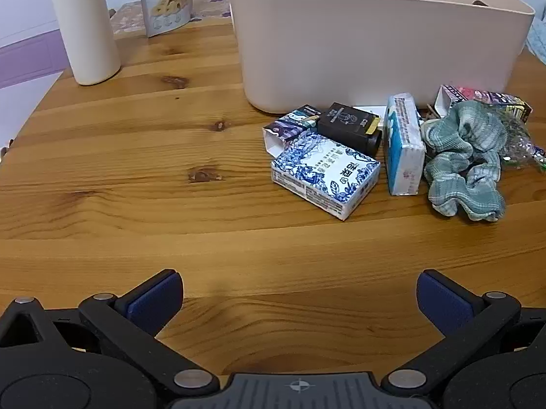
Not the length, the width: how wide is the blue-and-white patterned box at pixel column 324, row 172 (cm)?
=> Somewhere near 6.6 centimeters.
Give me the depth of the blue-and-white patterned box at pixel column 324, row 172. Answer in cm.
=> Depth: 25.0 centimeters.
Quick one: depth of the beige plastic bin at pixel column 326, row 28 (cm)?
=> About 25.7 centimeters.
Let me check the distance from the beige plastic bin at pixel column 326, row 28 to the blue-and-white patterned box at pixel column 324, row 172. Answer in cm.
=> roughly 11.0 centimeters
